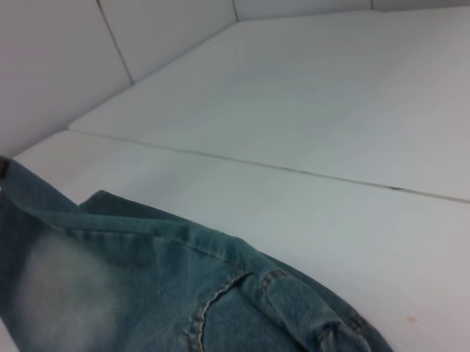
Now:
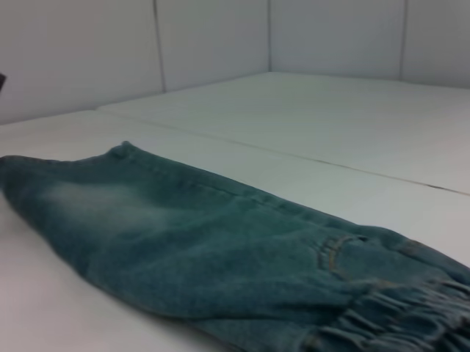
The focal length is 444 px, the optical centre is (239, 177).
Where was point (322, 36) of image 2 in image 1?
out of view
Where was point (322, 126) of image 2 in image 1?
[287, 111]
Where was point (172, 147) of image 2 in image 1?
[141, 180]
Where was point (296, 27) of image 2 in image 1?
out of view
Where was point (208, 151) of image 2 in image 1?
[175, 180]
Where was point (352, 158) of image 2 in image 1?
[314, 164]
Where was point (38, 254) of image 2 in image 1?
out of view
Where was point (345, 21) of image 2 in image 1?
out of view
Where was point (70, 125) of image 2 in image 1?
[43, 162]
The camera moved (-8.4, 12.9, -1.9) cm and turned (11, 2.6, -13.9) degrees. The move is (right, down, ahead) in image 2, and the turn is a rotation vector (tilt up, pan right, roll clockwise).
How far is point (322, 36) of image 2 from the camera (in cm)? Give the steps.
Match in image 1: out of view, so can't triangulate
Estimated depth ≈ 111.9 cm
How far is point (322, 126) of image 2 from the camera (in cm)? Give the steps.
Match in image 1: (287, 111)
Lens distortion: small
Without the rotation = (287, 111) rotated by (-11, -2.6, 13.9) degrees = (271, 207)
Disparity in y = 207 - 126 = 81 px
Pixels from centre = 207 - 177 = 30 px
Depth = (focal length · move down - pixels from centre · move ahead) / disparity = (444 · 12.9 - 30 · (-1.9)) / 81 = (5727.6 - (-57)) / 81 = 5784.6 / 81 = 71.4 cm
